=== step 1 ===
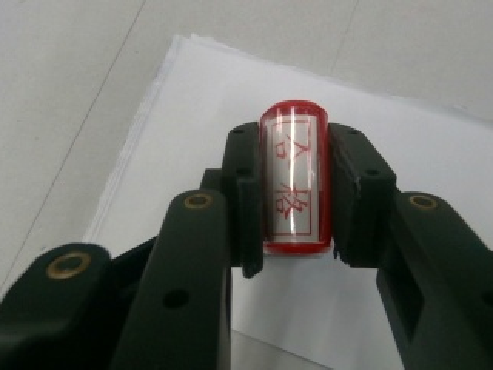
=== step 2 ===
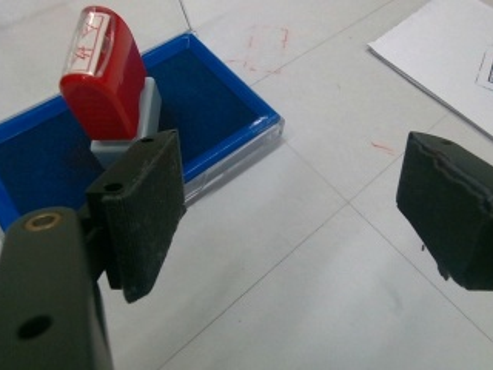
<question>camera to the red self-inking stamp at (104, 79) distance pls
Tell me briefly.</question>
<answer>About 123 millimetres.</answer>
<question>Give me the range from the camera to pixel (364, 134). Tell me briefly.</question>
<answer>It's 188 millimetres away.</answer>
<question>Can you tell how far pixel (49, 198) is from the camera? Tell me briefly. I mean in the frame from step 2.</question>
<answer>Its depth is about 156 millimetres.</answer>
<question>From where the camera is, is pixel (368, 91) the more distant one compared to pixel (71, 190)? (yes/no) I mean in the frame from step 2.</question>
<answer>Yes</answer>
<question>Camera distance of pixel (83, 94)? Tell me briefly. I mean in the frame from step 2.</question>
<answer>Estimated at 124 millimetres.</answer>
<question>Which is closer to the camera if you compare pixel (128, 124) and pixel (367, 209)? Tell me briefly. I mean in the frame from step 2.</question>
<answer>It's pixel (128, 124).</answer>
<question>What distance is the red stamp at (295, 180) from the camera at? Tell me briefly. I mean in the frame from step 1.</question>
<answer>Roughly 100 millimetres from the viewpoint.</answer>
